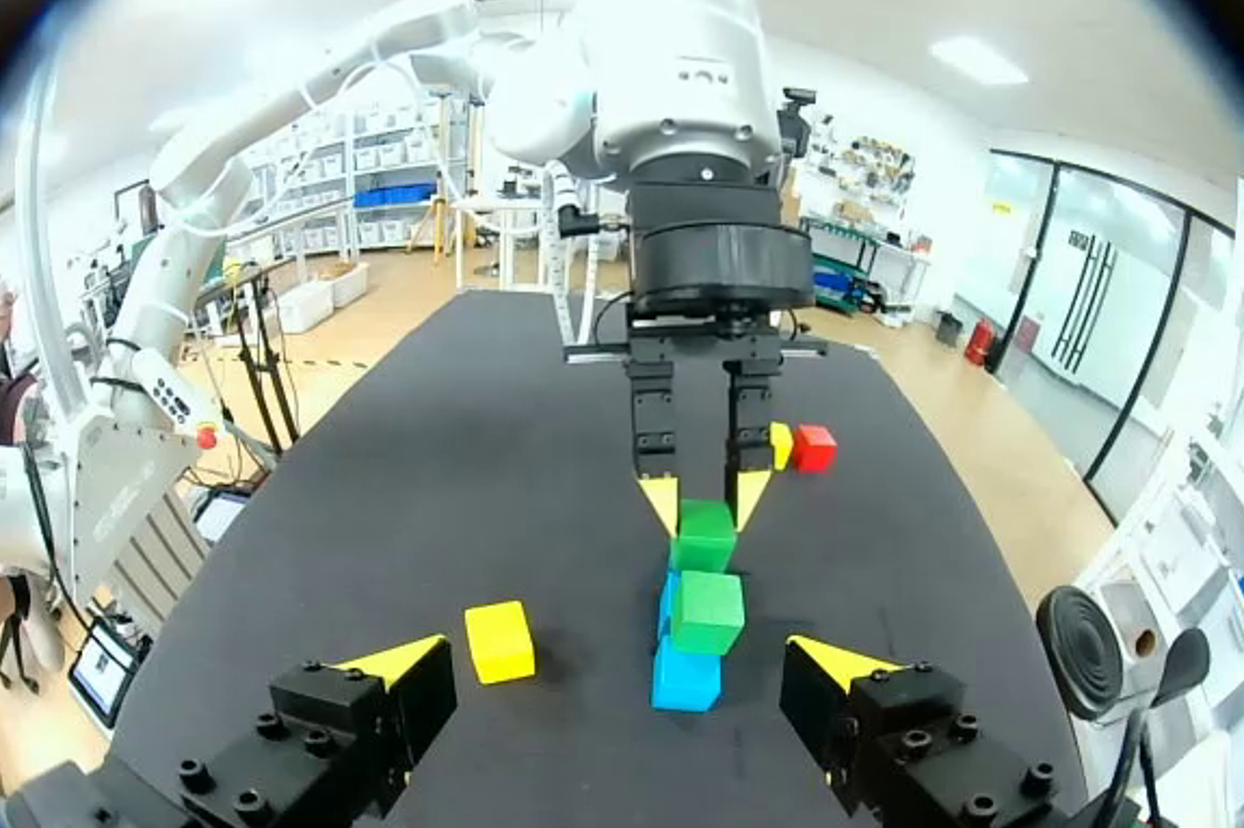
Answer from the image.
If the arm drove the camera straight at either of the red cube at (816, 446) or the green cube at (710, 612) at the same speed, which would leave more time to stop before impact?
The red cube
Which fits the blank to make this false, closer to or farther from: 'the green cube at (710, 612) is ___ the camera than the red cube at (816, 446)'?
Farther from
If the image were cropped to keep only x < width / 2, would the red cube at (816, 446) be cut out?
Yes
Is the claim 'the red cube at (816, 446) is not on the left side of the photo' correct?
Yes
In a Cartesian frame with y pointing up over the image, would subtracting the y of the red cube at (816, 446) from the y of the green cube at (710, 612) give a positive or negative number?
Negative
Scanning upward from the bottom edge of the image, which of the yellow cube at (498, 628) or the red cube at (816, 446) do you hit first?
The yellow cube
